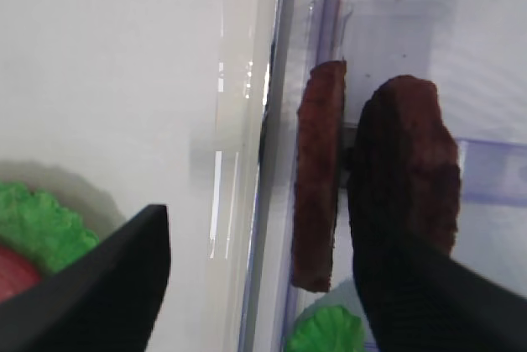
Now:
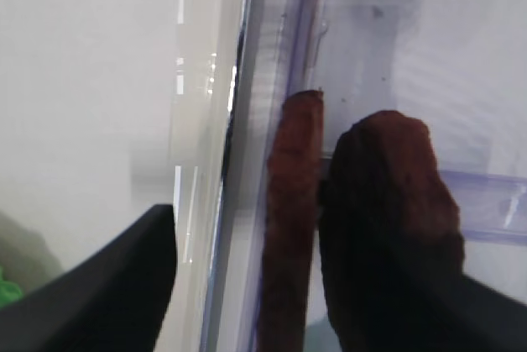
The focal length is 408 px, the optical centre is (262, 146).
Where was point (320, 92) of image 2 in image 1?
[344, 61]
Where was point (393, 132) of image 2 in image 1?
[405, 90]
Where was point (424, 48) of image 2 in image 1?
[441, 26]
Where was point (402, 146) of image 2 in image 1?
[411, 100]
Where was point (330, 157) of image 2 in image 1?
[356, 126]
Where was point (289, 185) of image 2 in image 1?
[314, 126]
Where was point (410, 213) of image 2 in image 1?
[415, 149]
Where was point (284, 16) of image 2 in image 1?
[312, 2]
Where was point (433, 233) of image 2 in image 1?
[433, 163]
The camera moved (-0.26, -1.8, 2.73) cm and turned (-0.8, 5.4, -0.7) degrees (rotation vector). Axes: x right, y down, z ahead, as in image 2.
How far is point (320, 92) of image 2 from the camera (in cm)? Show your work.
Match in image 1: (344, 61)
Lens distortion: small
With the camera's turn undone = (344, 61) rotated by (0.8, -5.4, 0.7) degrees = (306, 57)
Shift in y = 57 - 92 = -35 px
Pixels from centre = 57 - 146 = -89 px
Depth = (focal length * move down - pixels from centre * move ahead) / shift = (408 * (-1.8) - (-89) * 2.73) / (-35) = (-734.4 - (-242.97)) / (-35) = -491.43 / (-35) = 14.0 cm
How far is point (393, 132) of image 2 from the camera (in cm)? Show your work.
Match in image 1: (405, 90)
Lens distortion: small
With the camera's turn undone = (405, 90) rotated by (0.8, -5.4, 0.7) degrees = (364, 87)
Shift in y = 87 - 132 = -45 px
Pixels from centre = 87 - 146 = -59 px
Depth = (focal length * move down - pixels from centre * move ahead) / shift = (408 * (-1.8) - (-59) * 2.73) / (-45) = (-734.4 - (-161.07)) / (-45) = -573.33 / (-45) = 12.7 cm
